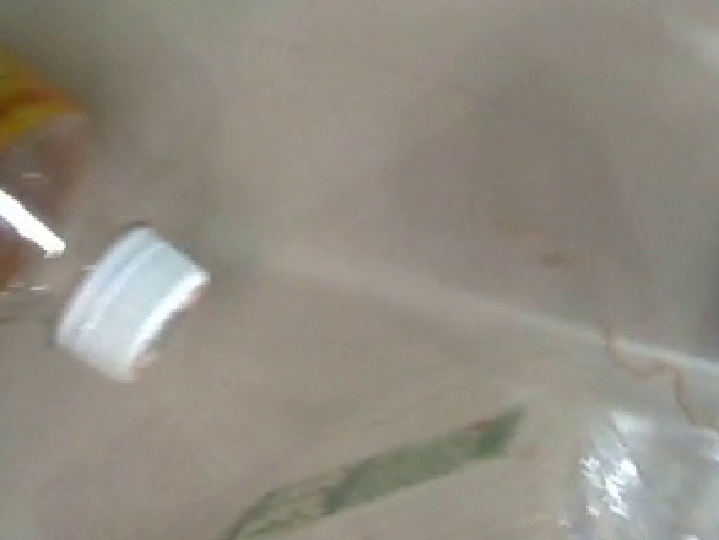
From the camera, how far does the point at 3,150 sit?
0.643ft

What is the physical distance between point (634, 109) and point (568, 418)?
70mm

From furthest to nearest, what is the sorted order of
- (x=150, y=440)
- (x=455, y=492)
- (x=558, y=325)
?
(x=150, y=440), (x=558, y=325), (x=455, y=492)

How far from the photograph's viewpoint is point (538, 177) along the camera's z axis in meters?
0.21

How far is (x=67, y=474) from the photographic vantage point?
26.0cm

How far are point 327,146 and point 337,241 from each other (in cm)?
2.2

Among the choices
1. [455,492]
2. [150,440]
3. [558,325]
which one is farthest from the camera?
[150,440]

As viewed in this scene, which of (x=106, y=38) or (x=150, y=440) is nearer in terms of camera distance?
(x=106, y=38)

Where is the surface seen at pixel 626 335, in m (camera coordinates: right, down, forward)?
(0.061, 0.015, 0.216)

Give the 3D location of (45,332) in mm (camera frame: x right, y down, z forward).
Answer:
(-77, 15, 251)

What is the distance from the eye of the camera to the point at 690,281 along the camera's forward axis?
21.0 centimetres

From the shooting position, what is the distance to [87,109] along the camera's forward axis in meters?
0.23

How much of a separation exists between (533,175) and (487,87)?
2.2 cm

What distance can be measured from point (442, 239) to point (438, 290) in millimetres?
12

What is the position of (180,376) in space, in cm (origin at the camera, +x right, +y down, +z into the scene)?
(-4.3, 2.6, 24.4)

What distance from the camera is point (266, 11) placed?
0.22 m

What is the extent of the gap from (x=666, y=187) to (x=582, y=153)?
2.0cm

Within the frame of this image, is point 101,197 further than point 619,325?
Yes

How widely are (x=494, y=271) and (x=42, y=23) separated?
119mm

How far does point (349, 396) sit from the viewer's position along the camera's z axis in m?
0.24

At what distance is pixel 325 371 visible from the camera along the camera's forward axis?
0.772 feet

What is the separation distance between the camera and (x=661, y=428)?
21.9cm

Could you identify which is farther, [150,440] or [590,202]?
[150,440]
